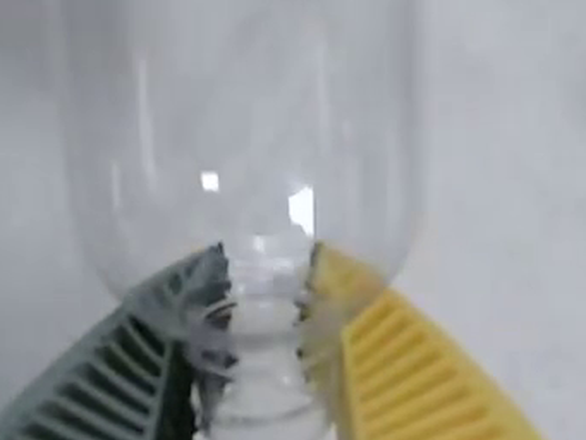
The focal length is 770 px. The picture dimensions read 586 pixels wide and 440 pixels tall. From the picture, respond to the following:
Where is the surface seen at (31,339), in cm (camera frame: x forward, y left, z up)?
(18.5, 6.1, -2.8)

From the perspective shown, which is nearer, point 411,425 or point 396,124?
point 411,425

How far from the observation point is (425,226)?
17.4cm

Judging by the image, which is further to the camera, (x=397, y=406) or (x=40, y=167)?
(x=40, y=167)

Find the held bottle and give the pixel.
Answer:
[241, 2]

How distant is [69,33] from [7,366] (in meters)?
0.083

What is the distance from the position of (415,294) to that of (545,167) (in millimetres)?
41

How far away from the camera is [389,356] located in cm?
11.6

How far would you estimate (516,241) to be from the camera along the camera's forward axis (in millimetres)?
175

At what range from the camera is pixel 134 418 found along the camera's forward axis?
101 millimetres

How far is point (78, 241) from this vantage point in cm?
17.5

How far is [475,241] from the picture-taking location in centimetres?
17.5

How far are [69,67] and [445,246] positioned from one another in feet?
0.297

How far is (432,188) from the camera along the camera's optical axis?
17.0cm

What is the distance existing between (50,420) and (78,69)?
82 mm

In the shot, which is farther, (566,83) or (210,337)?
(566,83)

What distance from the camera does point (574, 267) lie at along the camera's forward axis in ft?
0.582

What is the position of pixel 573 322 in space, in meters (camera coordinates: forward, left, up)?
(0.183, -0.065, -0.024)
